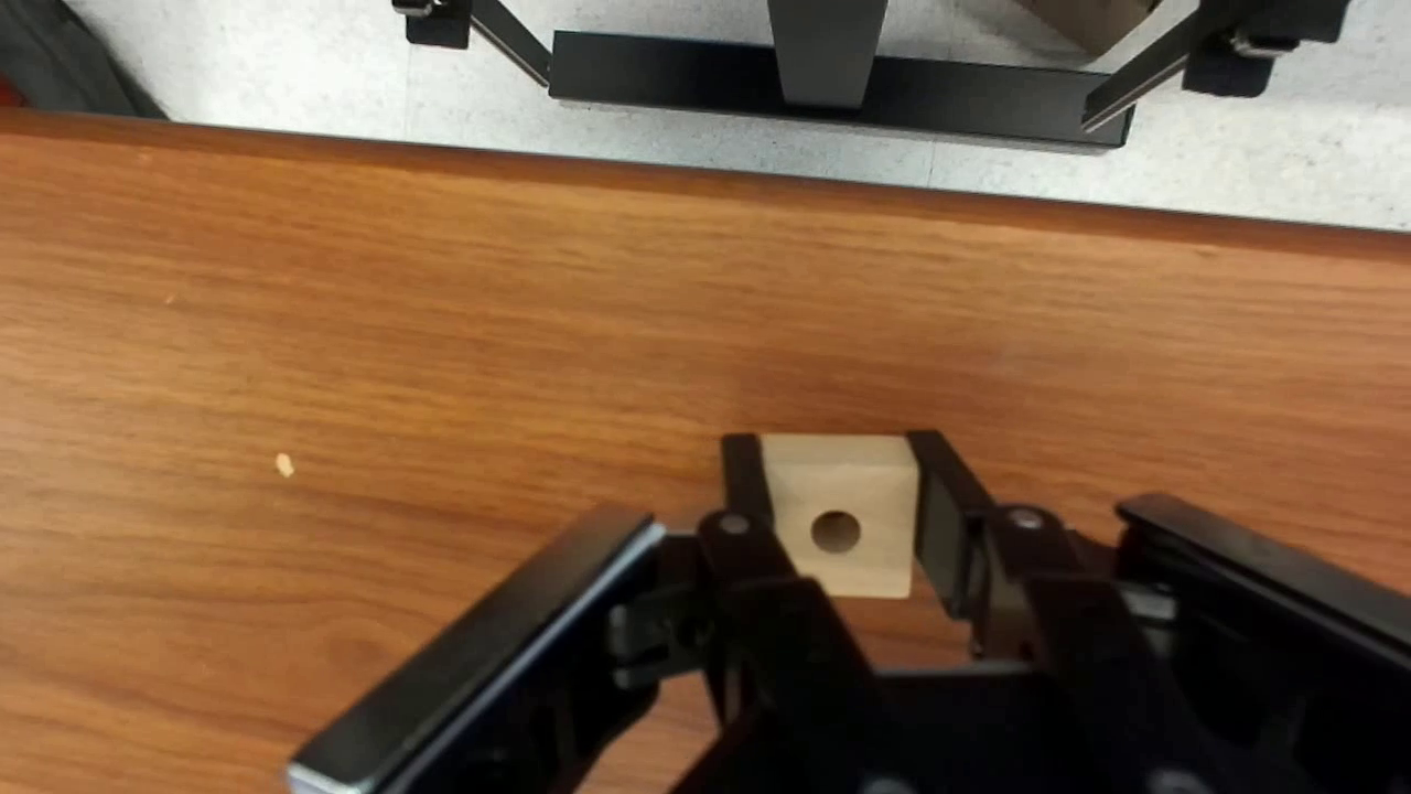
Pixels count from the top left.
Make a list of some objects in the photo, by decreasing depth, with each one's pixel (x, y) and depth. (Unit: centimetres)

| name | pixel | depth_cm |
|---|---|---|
| dark fabric | [52, 58] | 86.4 |
| black metal frame | [822, 63] | 67.4 |

